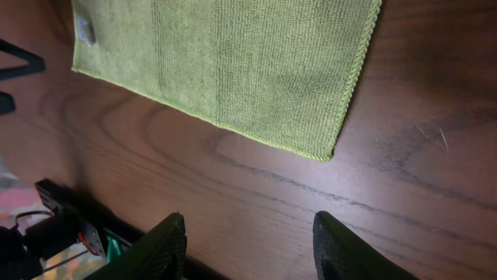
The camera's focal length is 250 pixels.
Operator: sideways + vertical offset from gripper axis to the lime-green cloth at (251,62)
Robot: right 0.003 m / up 0.047 m
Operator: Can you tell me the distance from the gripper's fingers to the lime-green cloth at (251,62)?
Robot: roughly 0.114 m
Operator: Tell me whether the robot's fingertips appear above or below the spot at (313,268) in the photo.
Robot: above
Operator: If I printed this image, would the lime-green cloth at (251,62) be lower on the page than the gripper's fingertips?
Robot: no
